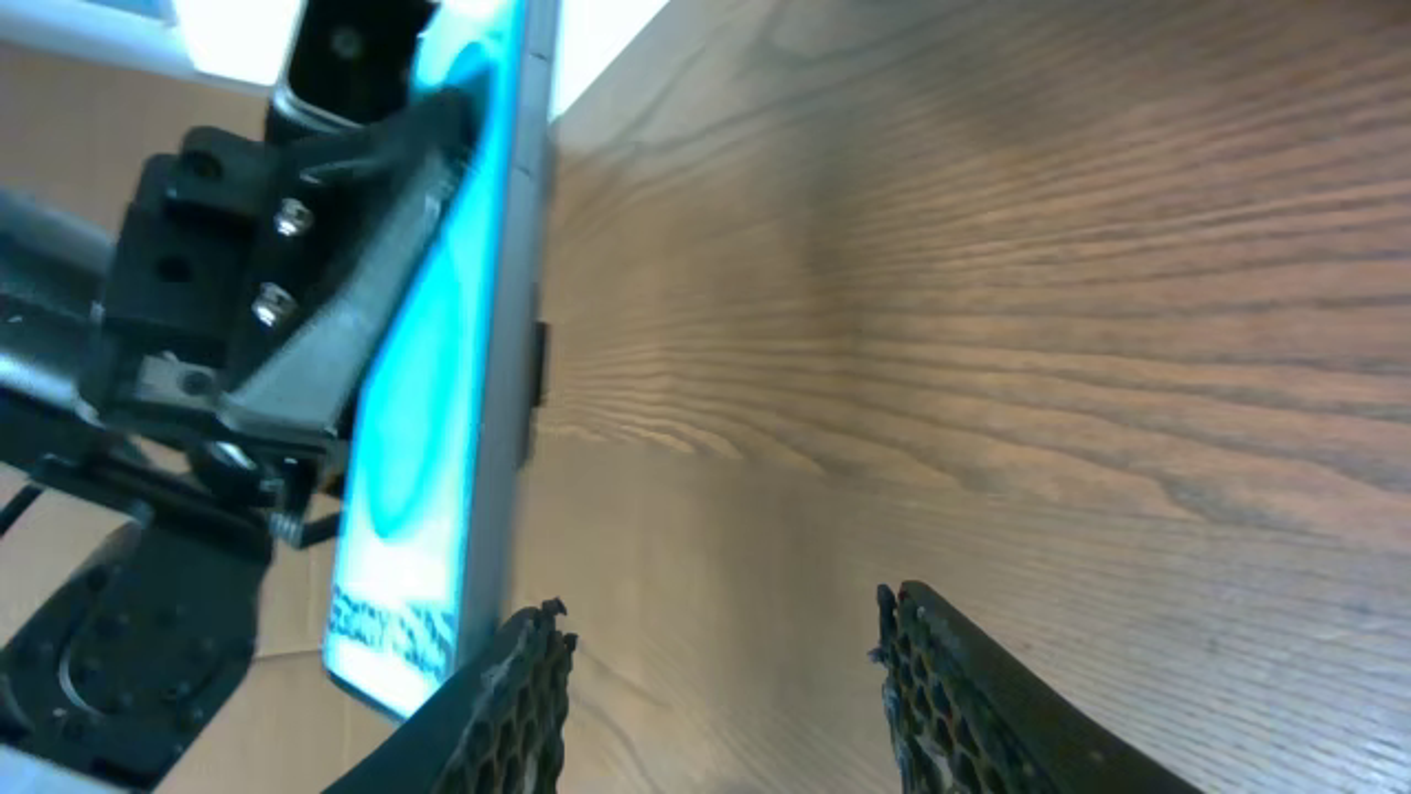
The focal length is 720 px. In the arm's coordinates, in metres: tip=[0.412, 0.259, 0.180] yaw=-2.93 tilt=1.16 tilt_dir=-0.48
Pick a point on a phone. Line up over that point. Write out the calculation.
Phone: at (453, 376)
Spot straight below the gripper: (1330, 601)
Offset right in the picture ≈ -0.025 m
Offset up in the picture ≈ 0.039 m
Picture right, in the arm's axes = (cos(yaw), sin(yaw)) = (cos(-2.93), sin(-2.93)) = (-0.978, -0.210)
Picture up, in the arm's axes = (-sin(yaw), cos(yaw)) = (0.210, -0.978)
Move = offset right · picture right + offset up · picture up = -0.025 · (-0.978, -0.210) + 0.039 · (0.210, -0.978) = (0.033, -0.033) m
Target = tip + move = (0.412, 0.259) + (0.033, -0.033) = (0.445, 0.226) m
Distance to move = √(0.033² + (-0.033)²) = 0.047 m
Already lined up (within 0.02 m)? 0.047 ≥ 0.02, so no
